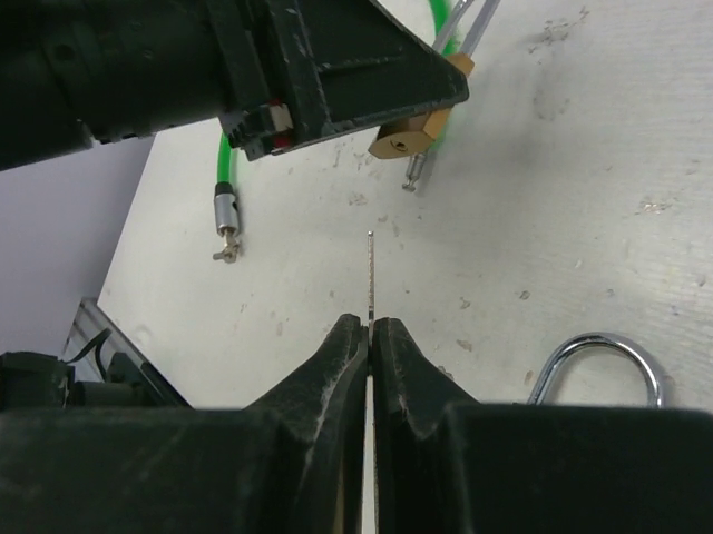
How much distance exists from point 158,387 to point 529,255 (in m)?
0.411

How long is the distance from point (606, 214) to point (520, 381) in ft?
0.311

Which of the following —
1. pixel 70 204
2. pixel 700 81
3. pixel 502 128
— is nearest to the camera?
pixel 700 81

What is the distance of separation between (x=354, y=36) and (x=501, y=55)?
0.501 feet

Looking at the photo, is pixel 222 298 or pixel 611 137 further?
pixel 222 298

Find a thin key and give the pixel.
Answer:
(371, 280)

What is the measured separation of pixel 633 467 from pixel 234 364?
1.399 feet

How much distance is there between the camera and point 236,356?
433 millimetres

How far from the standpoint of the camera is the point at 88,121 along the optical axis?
18.1 cm

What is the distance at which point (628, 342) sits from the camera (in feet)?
0.695

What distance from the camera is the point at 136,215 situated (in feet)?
2.254

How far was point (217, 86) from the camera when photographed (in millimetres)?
192

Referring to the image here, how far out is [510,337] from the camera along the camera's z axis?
0.837 feet

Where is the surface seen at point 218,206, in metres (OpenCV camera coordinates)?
(-0.133, -0.059, 0.477)

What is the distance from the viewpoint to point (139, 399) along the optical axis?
508mm

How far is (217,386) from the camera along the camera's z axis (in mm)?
442

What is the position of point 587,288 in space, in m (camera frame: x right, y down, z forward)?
(0.114, 0.011, 0.233)

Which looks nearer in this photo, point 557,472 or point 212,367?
point 557,472
